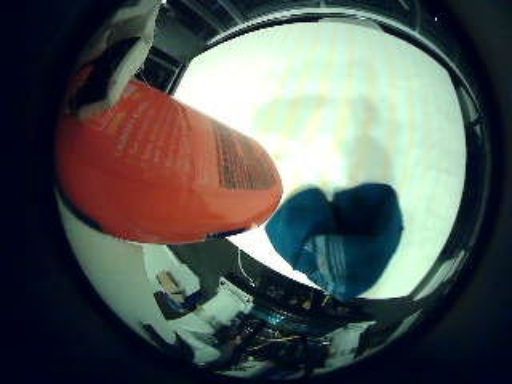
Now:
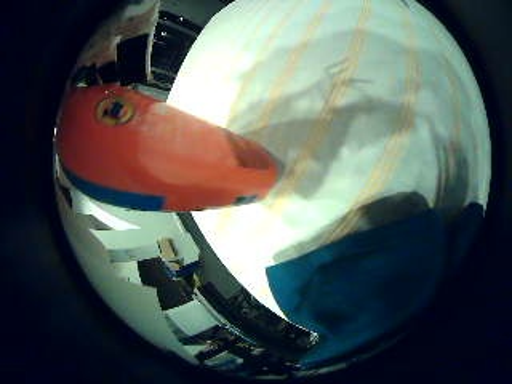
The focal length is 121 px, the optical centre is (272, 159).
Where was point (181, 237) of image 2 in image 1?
[178, 269]
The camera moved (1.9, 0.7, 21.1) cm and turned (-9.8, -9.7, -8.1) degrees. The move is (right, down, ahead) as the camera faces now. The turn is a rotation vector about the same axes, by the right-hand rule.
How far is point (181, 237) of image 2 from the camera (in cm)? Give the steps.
Match in image 1: (178, 269)
Lens distortion: too large to triangulate
Estimated depth ≈ 191.5 cm
